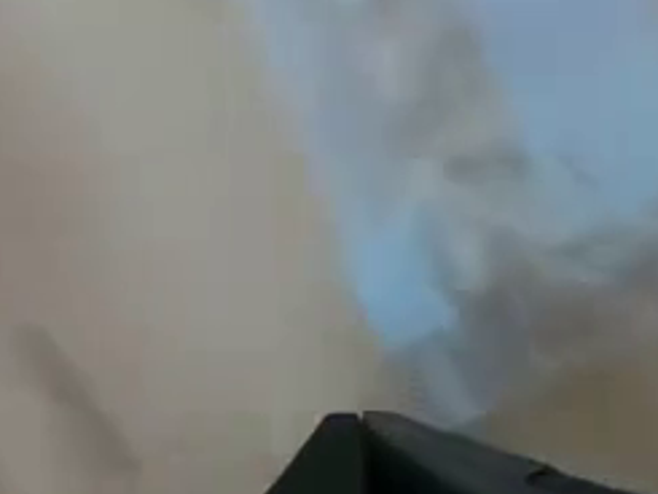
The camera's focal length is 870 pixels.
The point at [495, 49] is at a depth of 11 cm.
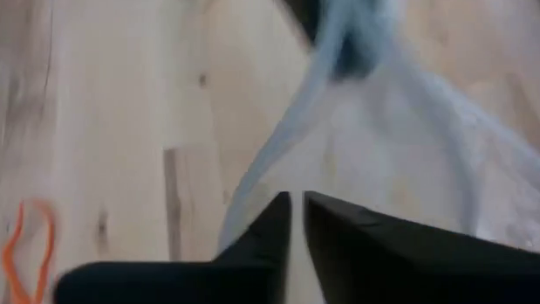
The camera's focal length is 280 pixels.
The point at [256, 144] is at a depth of 23 cm.
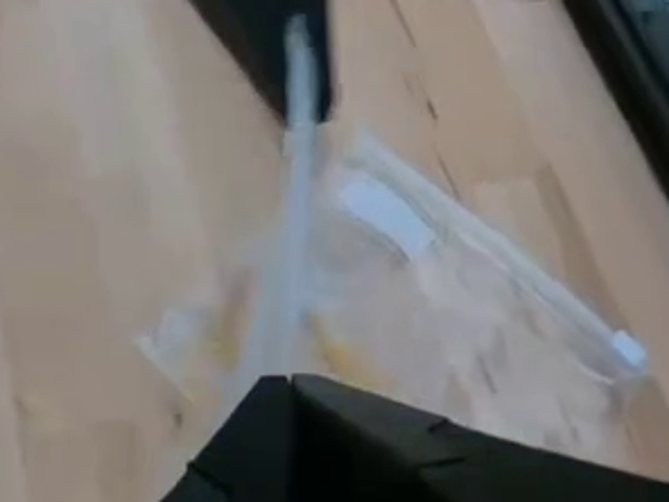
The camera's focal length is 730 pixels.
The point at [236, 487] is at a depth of 7 cm.
